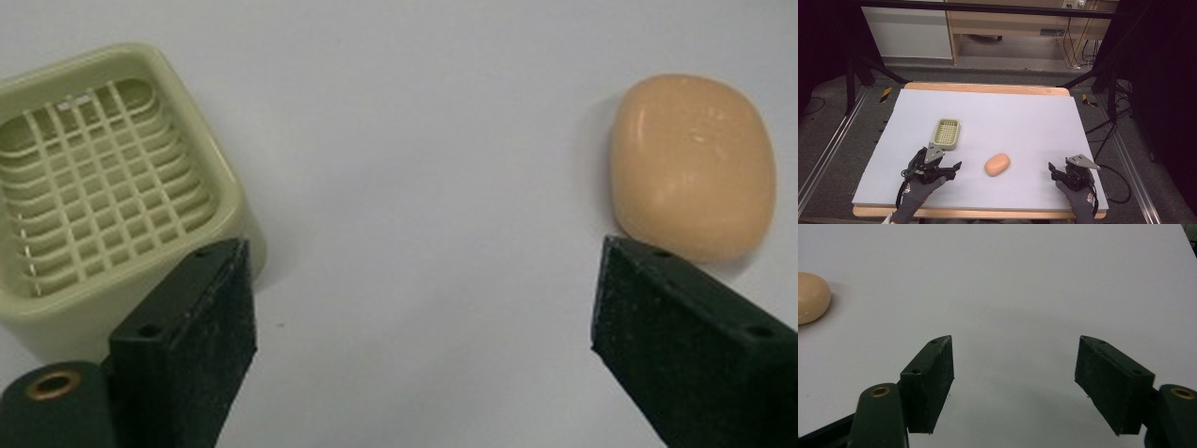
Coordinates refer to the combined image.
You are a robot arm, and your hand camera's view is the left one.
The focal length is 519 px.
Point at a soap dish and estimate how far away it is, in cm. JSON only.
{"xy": [94, 194], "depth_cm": 19.0}
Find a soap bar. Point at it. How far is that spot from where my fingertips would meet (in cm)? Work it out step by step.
Where the fingertips would meet: pixel (413, 275), depth ≈ 11.4 cm
Soap bar: pixel (694, 167), depth ≈ 18.5 cm
Forward = object depth − fingertip depth = 18.5 − 11.4 = 7.1 cm
Right of the fingertips ≈ 10.8 cm
Down from the fingertips ≈ -3.4 cm
Straight-line distance = √(forward² + right² + down²) = √(7.1² + 10.8² + (-3.4)²) = 13.4 cm
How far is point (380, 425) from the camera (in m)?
0.157
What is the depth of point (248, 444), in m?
0.155
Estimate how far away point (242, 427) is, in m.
0.157
